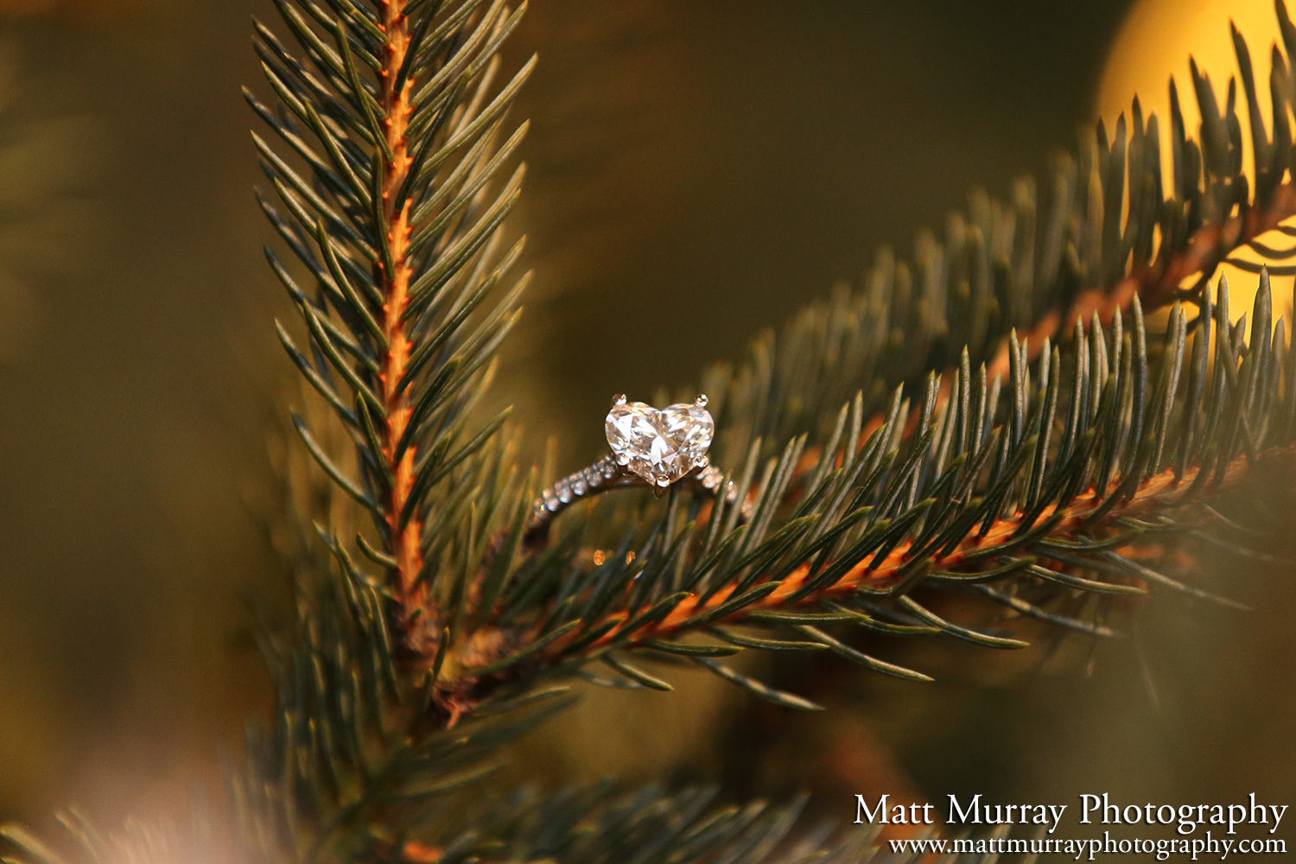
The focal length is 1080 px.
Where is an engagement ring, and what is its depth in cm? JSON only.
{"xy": [643, 457], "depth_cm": 8.5}
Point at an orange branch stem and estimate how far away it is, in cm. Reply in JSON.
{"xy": [901, 557], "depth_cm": 7.3}
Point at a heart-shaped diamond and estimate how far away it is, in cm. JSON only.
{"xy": [660, 438], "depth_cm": 8.4}
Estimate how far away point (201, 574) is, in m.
0.11
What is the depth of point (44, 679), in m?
0.10
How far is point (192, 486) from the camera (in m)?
0.11
